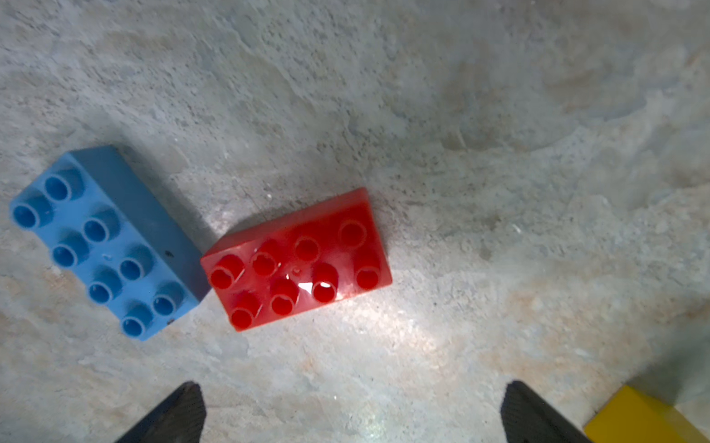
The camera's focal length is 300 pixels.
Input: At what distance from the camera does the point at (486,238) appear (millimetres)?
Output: 129 millimetres
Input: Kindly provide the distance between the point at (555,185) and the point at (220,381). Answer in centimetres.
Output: 17.4 centimetres
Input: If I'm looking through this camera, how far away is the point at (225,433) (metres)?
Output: 0.164 metres
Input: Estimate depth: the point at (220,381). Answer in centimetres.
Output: 15.3 centimetres
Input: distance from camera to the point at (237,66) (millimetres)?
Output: 108 millimetres
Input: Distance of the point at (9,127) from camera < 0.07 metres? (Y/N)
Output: N
